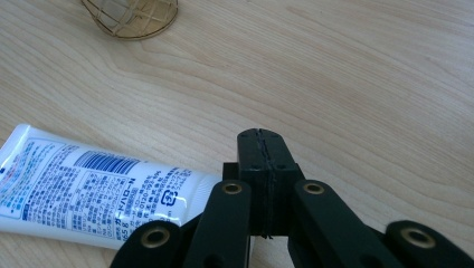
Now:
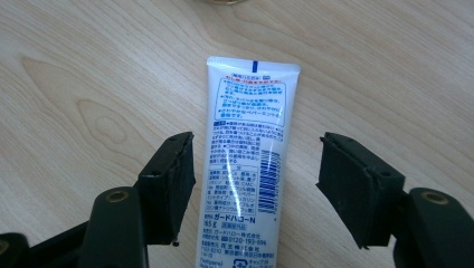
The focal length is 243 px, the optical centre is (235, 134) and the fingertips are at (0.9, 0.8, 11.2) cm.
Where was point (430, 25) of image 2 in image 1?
[322, 43]
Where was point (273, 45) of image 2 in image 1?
[176, 69]
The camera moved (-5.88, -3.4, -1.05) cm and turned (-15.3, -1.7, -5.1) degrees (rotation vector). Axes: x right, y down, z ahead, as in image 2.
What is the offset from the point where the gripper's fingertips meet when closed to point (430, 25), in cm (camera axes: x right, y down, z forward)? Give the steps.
Same point in image 1: (322, 43)
Lens distortion: small
Without the rotation = (322, 43) rotated by (15.3, 1.7, 5.1) degrees = (356, -33)
Shift in x = 356 - 430 = -74 px
Pixels from centre = 356 - 235 = 121 px
Depth = (focal length * move right - pixels from centre * move ahead) / shift = (243 * (-5.88) - 121 * (-1.05)) / (-74) = (-1428.84 - (-127.05)) / (-74) = -1301.79 / (-74) = 17.6 cm
Right of the camera ~ 14.3 cm
Down from the camera ~ -8.0 cm
Offset = (right, down, depth) - fingertips = (14.3, -8.0, 17.6) - (0.9, 0.8, 11.2) = (13.4, -8.8, 6.4) cm
Would the fingertips close on that exact spot? no
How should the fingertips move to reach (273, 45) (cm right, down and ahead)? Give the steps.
Same point in image 1: (176, 69)
Lens distortion: small
Without the rotation = (176, 69) rotated by (15.3, 1.7, 5.1) degrees = (187, -13)
Shift in x = 187 - 273 = -86 px
Pixels from centre = 187 - 235 = -48 px
Depth = (focal length * move right - pixels from centre * move ahead) / shift = (243 * (-5.88) - (-48) * (-1.05)) / (-86) = (-1428.84 - 50.4) / (-86) = -1479.24 / (-86) = 17.2 cm
Right of the camera = (x - centre x) * depth / focal length = (273 - 235) * 17.2 / 243 = 2.7 cm
Down from the camera = (y - centre y) * depth / focal length = (45 - 134) * 17.2 / 243 = -6.3 cm
Offset = (right, down, depth) - fingertips = (2.7, -6.3, 17.2) - (0.9, 0.8, 11.2) = (1.8, -7.1, 6.0) cm
Would the fingertips close on that exact spot? no
